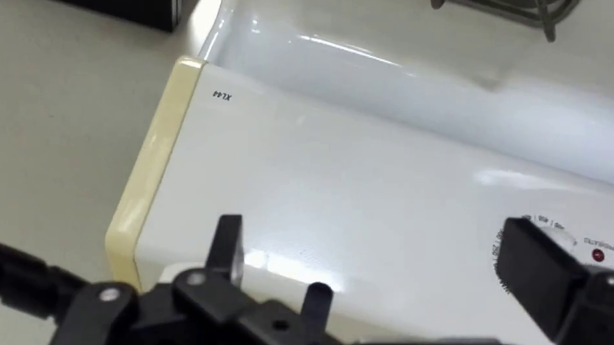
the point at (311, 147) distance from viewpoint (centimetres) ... 34.7
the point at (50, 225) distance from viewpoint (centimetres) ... 53.9
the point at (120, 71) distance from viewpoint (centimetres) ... 64.8
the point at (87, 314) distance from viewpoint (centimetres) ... 9.7
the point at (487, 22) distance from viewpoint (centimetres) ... 43.5
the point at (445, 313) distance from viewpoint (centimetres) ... 32.2
